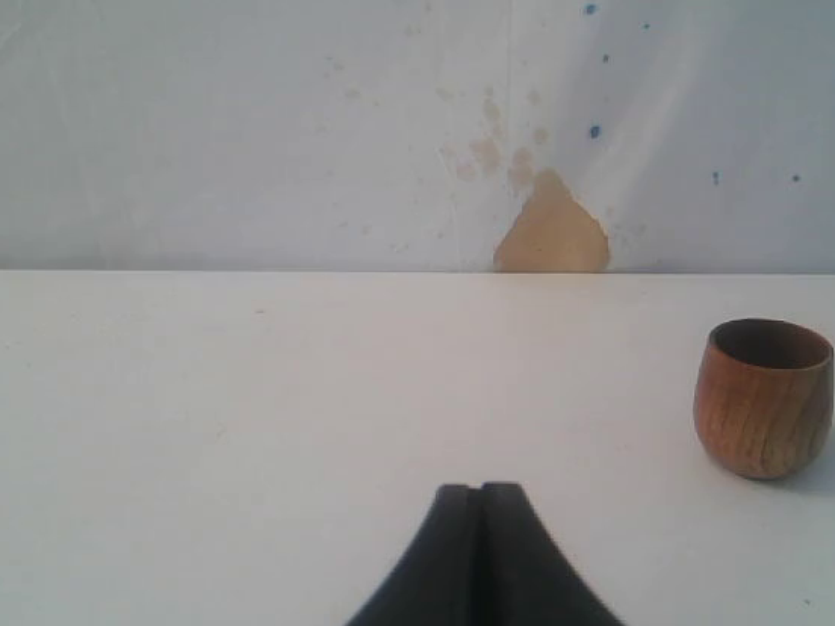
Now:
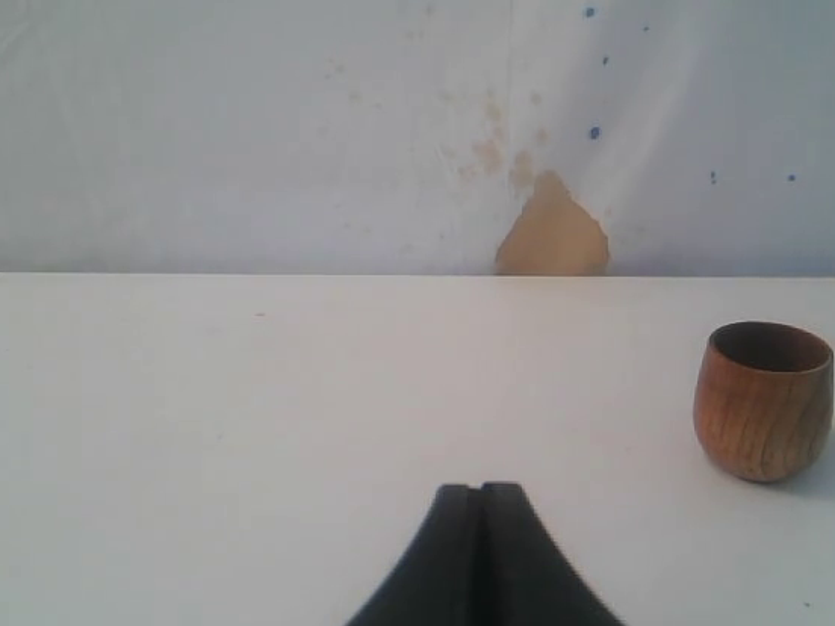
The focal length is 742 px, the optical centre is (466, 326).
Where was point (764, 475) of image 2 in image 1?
[765, 472]
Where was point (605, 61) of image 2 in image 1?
[605, 59]
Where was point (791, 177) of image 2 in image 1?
[795, 178]
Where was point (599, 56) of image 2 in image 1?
[599, 54]
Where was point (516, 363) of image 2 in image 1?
[516, 362]
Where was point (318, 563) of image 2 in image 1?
[317, 561]
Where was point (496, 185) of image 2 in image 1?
[496, 183]
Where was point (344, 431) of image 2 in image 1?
[343, 430]
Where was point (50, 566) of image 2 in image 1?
[49, 565]
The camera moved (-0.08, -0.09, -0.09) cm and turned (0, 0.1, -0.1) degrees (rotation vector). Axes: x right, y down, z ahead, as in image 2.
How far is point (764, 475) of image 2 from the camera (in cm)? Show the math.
In image 1: (765, 472)
Lens distortion: small
Without the rotation = (765, 472) rotated by (0, -0.1, 0.1) degrees = (763, 472)
Disparity in y = 472 - 475 = -3 px, too small to triangulate
Depth ~ 37.0 cm
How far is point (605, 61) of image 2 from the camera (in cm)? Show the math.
In image 1: (605, 59)
Lens distortion: small
Without the rotation = (605, 59) rotated by (0, -0.1, 0.1) degrees = (604, 59)
Disparity in y = 59 - 61 = -2 px, too small to triangulate
Depth ~ 58.4 cm
